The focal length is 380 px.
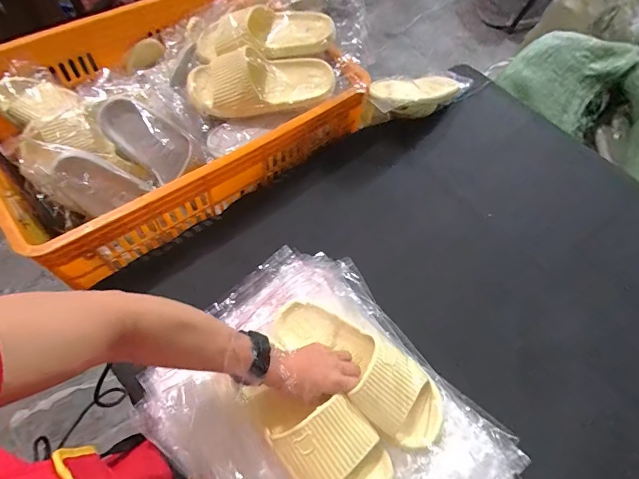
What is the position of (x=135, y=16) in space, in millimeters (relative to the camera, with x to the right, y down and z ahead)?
(-397, -482, 813)

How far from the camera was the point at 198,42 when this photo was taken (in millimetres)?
703

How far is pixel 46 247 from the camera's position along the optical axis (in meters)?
0.507

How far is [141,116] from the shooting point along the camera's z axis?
26.09 inches

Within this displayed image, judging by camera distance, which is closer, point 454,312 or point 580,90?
point 454,312

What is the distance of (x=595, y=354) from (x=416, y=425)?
14.51 inches

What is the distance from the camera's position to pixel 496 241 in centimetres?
71.5

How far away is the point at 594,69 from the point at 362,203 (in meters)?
0.872

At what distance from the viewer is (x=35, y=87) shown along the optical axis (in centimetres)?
71.9

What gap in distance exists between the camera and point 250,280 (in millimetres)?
589

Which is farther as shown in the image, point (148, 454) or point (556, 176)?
point (556, 176)

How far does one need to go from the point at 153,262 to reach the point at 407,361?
0.440 metres

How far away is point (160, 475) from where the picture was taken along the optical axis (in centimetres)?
42.1

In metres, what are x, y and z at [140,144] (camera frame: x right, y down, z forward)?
(-0.326, -0.173, 0.686)

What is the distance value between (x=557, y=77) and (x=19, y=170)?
4.215 ft

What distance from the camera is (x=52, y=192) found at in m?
0.664

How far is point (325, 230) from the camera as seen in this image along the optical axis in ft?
2.269

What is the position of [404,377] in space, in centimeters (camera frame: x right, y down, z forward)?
(11.1, 18.0, 48.8)

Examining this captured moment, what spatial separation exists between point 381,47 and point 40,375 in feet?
8.358

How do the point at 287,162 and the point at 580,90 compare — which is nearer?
the point at 287,162

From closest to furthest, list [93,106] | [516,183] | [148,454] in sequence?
[148,454] < [93,106] < [516,183]

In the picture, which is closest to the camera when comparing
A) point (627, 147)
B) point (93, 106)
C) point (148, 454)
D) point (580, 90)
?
point (148, 454)

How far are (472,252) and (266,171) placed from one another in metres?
0.422
